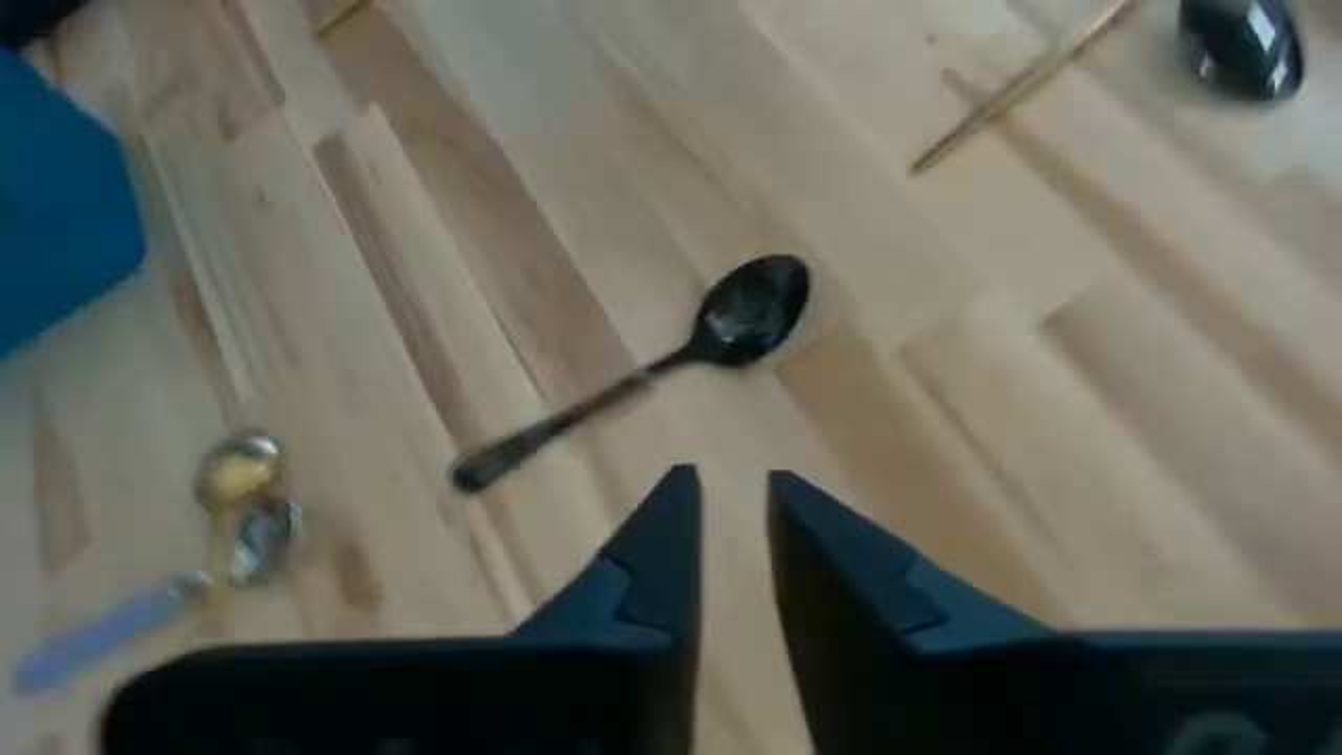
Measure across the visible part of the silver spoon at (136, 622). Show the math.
Physical size ≈ 15.6 cm
Endpoints: (22, 695), (300, 518)
Size in the image = sqrt((300 - 22)^2 + (695 - 518)^2) = 330 px
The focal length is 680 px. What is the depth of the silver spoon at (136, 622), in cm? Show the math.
Distance from the camera = focal length * physical size / size in the image = 680 * 15.6 / 330 = 32.1 cm
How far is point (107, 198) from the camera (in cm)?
36.1
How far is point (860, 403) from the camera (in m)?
0.265
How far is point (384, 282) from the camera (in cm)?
33.2
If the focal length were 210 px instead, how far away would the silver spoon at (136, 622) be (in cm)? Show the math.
Distance from the camera = focal length * physical size / size in the image = 210 * 15.6 / 330 = 9.9 cm
